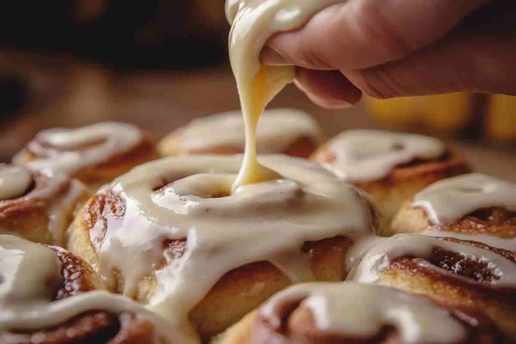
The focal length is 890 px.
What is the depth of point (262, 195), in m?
0.281
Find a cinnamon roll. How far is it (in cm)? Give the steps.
Position in the image: (217, 235)
Endpoints: (70, 248), (376, 221)
Apparent span = √((376 - 70)² + (248 - 221)²) = 307 px
Physical span ≈ 9.5 cm
Depth = focal length · physical span / apparent span = 890 · 9.5 / 307 = 27.5 cm
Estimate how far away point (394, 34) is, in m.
0.245
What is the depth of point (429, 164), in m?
0.359
